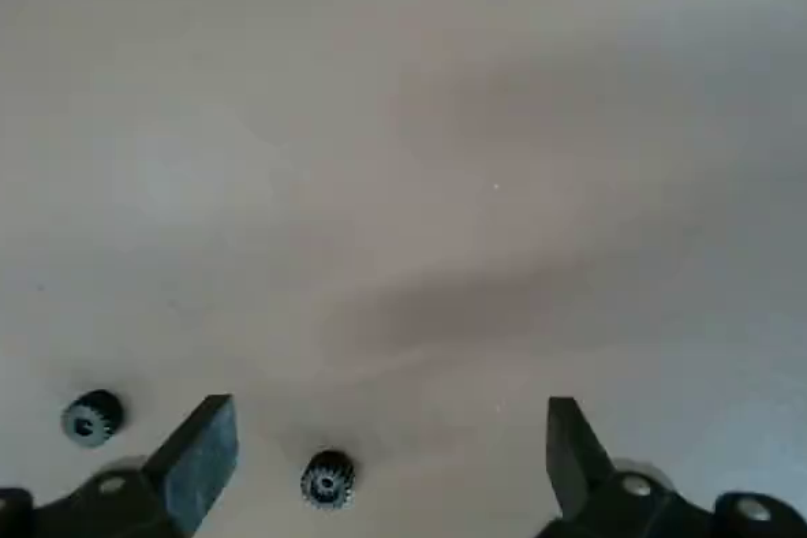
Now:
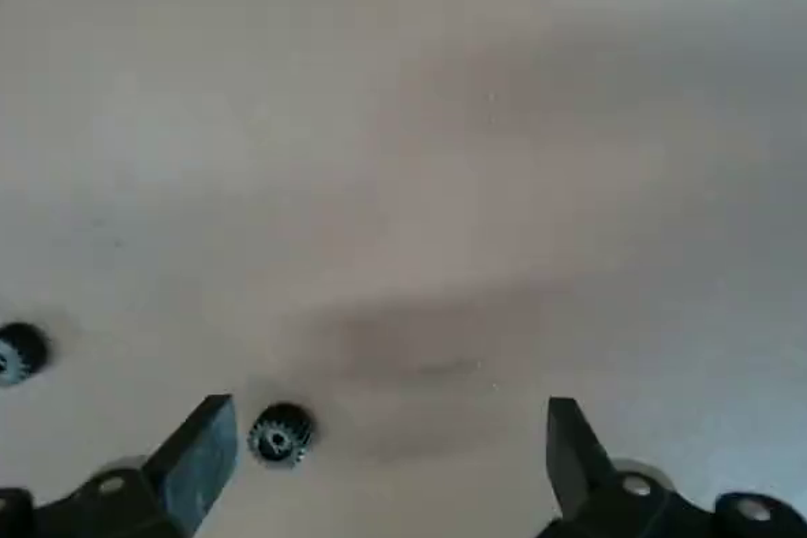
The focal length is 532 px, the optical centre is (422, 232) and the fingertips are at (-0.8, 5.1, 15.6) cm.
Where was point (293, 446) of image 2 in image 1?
[340, 487]
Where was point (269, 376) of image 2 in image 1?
[315, 423]
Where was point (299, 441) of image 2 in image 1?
[346, 484]
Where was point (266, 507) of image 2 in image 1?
out of view
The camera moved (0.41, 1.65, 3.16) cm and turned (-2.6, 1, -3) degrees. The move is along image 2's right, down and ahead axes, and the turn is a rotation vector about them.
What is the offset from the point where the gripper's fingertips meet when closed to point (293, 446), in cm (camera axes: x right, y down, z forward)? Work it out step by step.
In image 1: (340, 487)
Lens distortion: small
Corrected for the turn = (340, 487) rotated by (2.6, -1, 3) degrees = (320, 454)
Disparity in x = 320 − 293 = 27 px
Pixels from centre = 320 − 422 = -102 px
Depth = (focal length × move right − pixels from centre × move ahead) ÷ disparity = (532 × 0.41 − (-102) × 3.16) ÷ 27 = (218.12 − (-322.32)) ÷ 27 = 540.44 ÷ 27 = 20.0 cm
Right of the camera = (x − centre x) × depth ÷ focal length = (293 − 422) × 20.0 ÷ 532 = -4.8 cm
Down from the camera = (y − centre y) × depth ÷ focal length = (446 − 232) × 20.0 ÷ 532 = 8.0 cm
From the fingertips = (right, down, depth) − fingertips = (-4.8, 8.0, 20.0) − (-0.8, 5.1, 15.6) = (-4.0, 2.9, 4.4) cm
Would closing now pinch that exact spot? no
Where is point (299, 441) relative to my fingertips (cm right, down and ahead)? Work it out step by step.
In image 1: (346, 484)
Lens distortion: small
Corrected for the turn = (346, 484) rotated by (2.6, -1, 3) degrees = (326, 451)
Disparity in x = 326 − 299 = 27 px
Pixels from centre = 326 − 422 = -96 px
Depth = (focal length × move right − pixels from centre × move ahead) ÷ disparity = (532 × 0.41 − (-96) × 3.16) ÷ 27 = (218.12 − (-303.36)) ÷ 27 = 521.48 ÷ 27 = 19.3 cm
Right of the camera = (x − centre x) × depth ÷ focal length = (299 − 422) × 19.3 ÷ 532 = -4.5 cm
Down from the camera = (y − centre y) × depth ÷ focal length = (441 − 232) × 19.3 ÷ 532 = 7.6 cm
From the fingertips = (right, down, depth) − fingertips = (-4.5, 7.6, 19.3) − (-0.8, 5.1, 15.6) = (-3.7, 2.5, 3.7) cm
Would closing now pinch that exact spot? no
